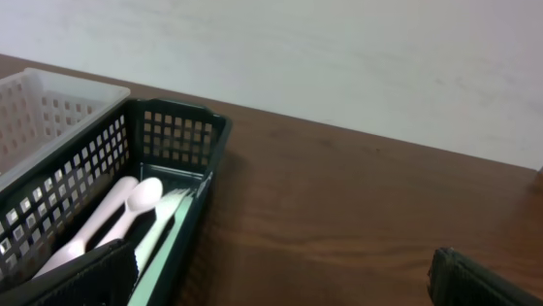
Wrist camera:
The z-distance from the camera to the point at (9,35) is fifty-nine centimetres.
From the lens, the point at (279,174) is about forty-four centimetres away.
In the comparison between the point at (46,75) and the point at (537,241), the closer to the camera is the point at (46,75).
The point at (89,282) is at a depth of eight centimetres.
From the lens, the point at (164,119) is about thirty-seven centimetres away.
